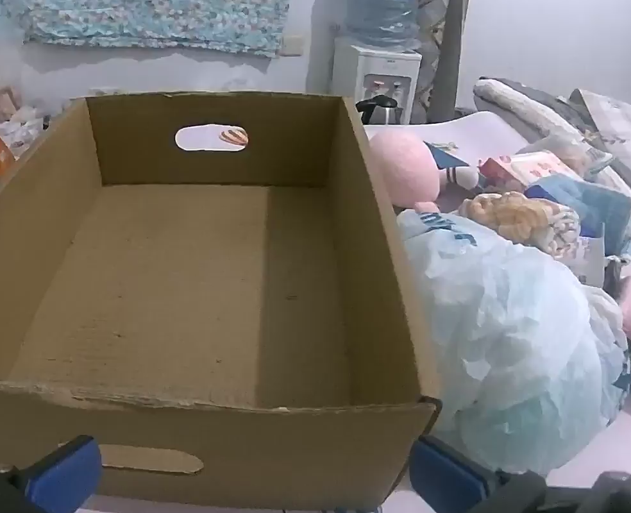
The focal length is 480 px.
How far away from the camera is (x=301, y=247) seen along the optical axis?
45.8 centimetres

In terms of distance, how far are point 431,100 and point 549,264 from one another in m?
1.843

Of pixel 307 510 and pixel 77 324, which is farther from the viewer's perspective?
pixel 77 324

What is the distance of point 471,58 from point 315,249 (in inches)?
74.93

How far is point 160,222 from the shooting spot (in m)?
0.472

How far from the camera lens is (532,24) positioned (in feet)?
6.253

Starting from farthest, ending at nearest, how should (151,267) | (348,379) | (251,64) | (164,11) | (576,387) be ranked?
(251,64) → (164,11) → (151,267) → (348,379) → (576,387)

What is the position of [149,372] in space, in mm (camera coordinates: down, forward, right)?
(84, 328, -121)

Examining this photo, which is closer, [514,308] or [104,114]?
[514,308]

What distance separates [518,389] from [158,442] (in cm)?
18.2

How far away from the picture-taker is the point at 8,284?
309 mm

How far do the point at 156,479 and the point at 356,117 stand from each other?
1.165ft

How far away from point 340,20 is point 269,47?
0.308 metres

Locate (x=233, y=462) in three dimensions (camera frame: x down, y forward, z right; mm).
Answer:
(98, 213, -38)

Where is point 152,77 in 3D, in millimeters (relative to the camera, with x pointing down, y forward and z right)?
(-740, 1758, -625)

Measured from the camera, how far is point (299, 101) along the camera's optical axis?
0.488 metres

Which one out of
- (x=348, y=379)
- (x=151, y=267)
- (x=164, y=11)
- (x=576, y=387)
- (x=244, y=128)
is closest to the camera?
(x=576, y=387)

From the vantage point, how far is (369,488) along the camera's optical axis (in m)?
0.236

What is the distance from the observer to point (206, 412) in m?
0.184

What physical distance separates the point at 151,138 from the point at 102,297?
0.202 m

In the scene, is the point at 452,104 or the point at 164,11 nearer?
the point at 164,11

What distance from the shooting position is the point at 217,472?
22.1cm

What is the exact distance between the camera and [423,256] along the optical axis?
0.309m
